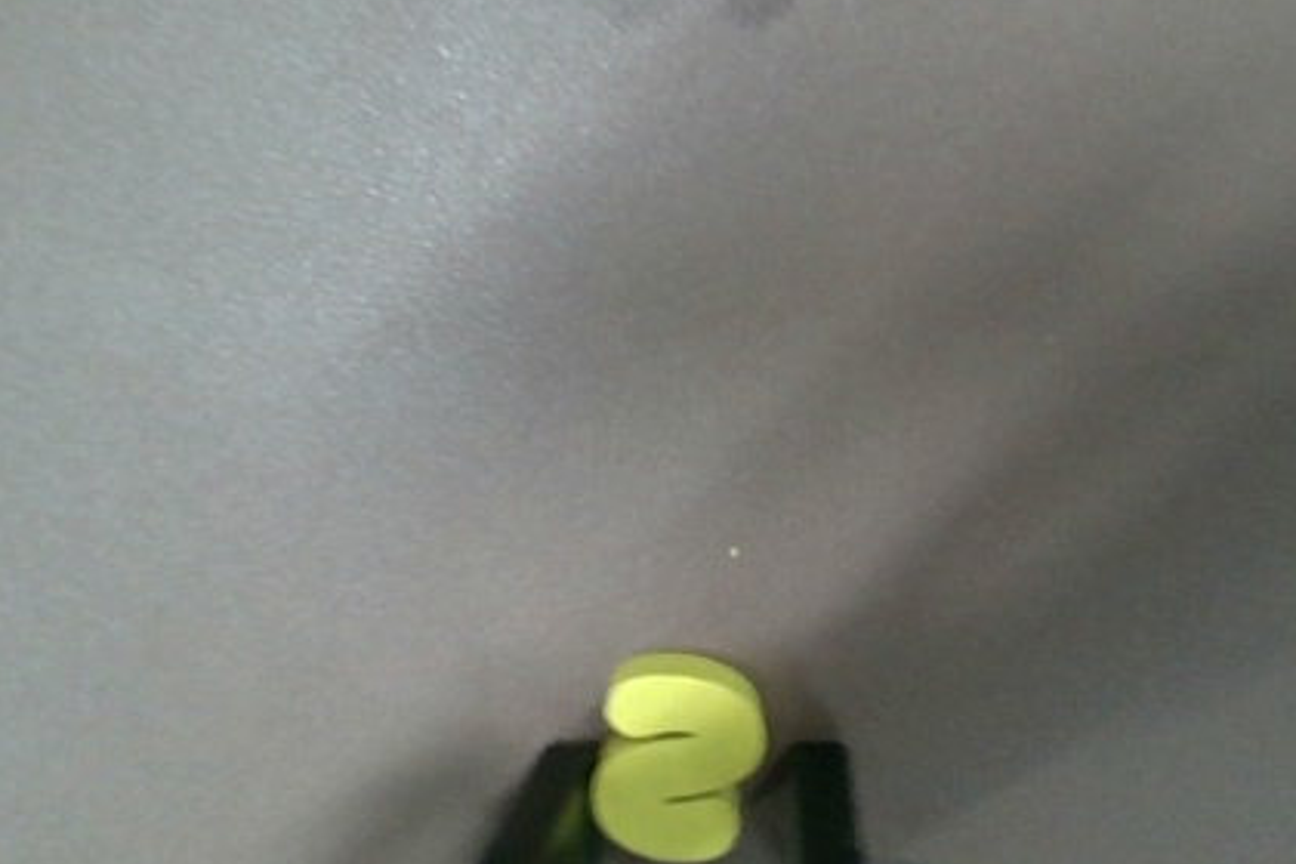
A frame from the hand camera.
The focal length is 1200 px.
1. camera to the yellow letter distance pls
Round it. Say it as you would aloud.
Six inches.
